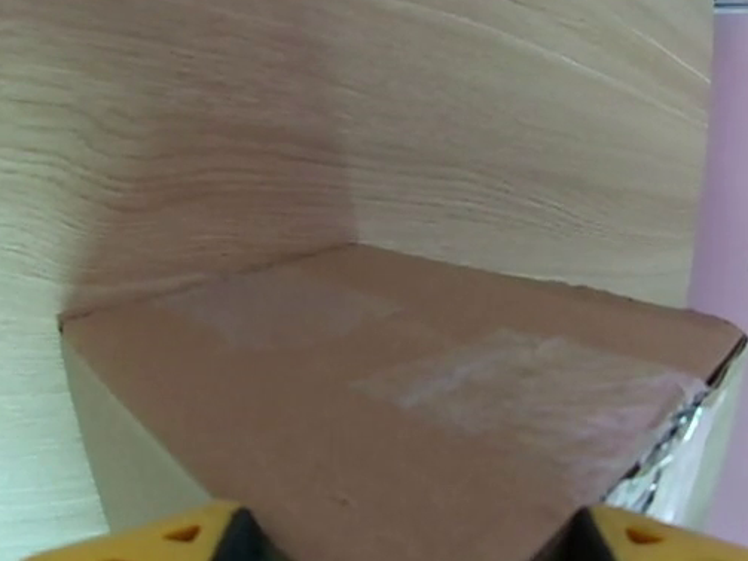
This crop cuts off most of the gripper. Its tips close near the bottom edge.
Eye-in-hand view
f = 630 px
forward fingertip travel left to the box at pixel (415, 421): 0.030 m
